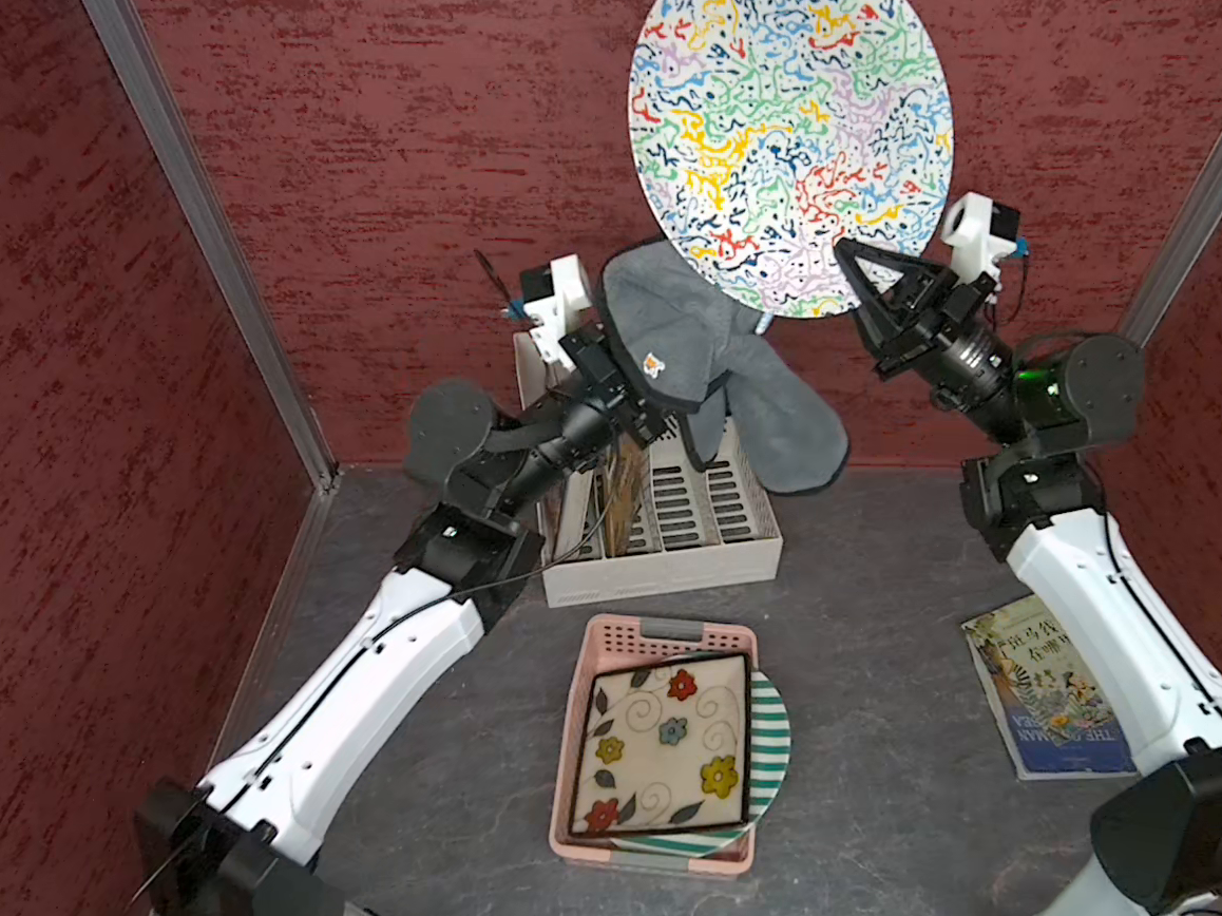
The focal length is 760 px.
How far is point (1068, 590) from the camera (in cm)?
52.8
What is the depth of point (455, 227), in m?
0.950
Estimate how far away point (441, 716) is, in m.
0.961
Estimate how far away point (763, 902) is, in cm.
82.7
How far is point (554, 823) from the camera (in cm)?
79.4
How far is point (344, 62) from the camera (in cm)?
81.2
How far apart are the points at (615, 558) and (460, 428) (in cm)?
56.4
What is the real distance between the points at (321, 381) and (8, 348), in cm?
48.9
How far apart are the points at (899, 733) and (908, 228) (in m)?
0.617
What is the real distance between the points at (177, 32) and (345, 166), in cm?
18.9
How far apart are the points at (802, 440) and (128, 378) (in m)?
0.718
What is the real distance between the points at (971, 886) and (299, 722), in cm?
73.3
